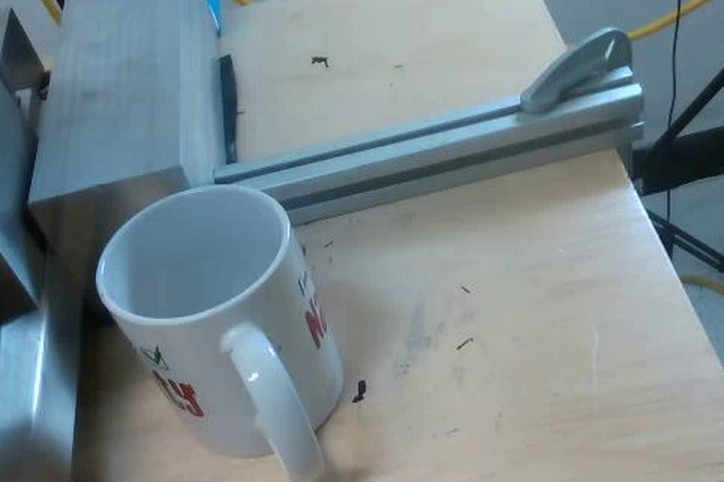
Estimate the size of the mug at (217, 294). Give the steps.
True size ≈ 13.4 cm
Endpoints: (158, 202), (322, 455)
Size in pixels = √((322 - 158)² + (455 - 202)²) = 302 px
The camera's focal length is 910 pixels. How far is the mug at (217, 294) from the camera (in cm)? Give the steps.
Depth = focal length × true size / size in pixels = 910 × 13.4 / 302 = 40.4 cm
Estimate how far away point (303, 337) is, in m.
0.392
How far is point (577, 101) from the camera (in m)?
0.508
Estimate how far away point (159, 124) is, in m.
0.471
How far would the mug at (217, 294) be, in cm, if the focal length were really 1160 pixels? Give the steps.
Depth = focal length × true size / size in pixels = 1160 × 13.4 / 302 = 51.5 cm
